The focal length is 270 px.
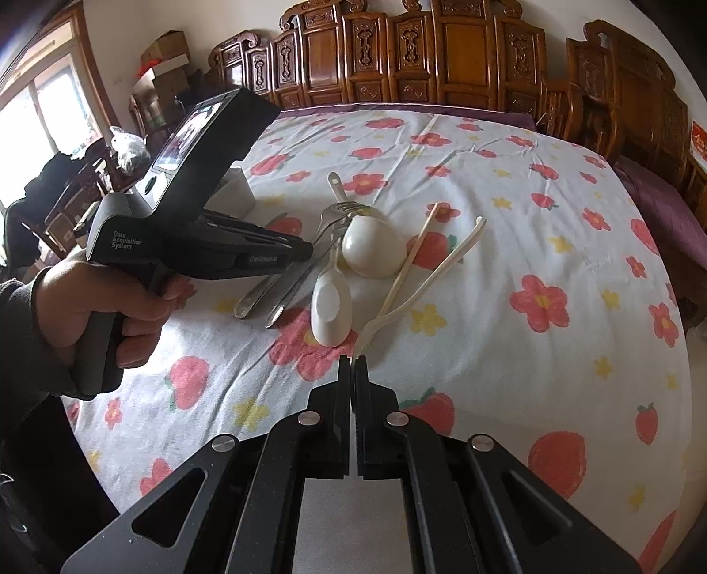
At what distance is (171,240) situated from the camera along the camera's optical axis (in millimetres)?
104

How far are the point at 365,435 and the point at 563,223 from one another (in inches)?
11.94

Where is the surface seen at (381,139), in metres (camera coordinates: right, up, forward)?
(0.050, 0.270, 0.407)

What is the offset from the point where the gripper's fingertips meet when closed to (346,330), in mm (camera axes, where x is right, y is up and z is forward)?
(-5, 13, 62)

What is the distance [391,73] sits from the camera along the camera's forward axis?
35.53 inches

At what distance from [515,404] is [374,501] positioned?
0.340ft

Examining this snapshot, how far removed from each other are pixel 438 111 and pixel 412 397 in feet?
3.45

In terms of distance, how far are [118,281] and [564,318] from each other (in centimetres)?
28.7

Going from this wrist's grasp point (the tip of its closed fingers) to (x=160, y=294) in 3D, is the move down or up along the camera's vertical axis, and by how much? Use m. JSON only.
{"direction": "up", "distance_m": 0.038}

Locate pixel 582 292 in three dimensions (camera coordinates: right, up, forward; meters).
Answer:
(0.201, 0.005, 0.174)

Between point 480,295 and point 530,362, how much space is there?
0.07 metres

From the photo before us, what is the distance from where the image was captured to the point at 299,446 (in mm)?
68

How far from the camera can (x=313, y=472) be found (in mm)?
66

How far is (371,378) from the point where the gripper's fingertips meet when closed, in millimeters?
45

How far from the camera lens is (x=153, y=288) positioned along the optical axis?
114mm

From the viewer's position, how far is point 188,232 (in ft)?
0.36

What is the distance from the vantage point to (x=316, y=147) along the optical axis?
1.408 feet

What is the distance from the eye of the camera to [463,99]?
2.779 feet

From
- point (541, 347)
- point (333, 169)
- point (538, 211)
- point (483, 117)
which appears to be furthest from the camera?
point (483, 117)

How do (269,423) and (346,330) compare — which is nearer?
(269,423)

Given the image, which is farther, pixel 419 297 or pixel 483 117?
pixel 483 117

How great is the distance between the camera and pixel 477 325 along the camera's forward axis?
17.9 centimetres

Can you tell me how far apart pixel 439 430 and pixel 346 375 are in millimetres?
81

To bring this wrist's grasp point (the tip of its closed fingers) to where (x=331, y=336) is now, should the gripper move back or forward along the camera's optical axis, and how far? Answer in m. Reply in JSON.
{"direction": "forward", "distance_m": 0.059}

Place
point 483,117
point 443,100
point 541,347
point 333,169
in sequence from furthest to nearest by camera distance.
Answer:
point 443,100
point 483,117
point 333,169
point 541,347

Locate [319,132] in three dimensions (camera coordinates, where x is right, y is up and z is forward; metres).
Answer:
(-0.068, 0.342, 0.486)

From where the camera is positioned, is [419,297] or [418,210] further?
[418,210]
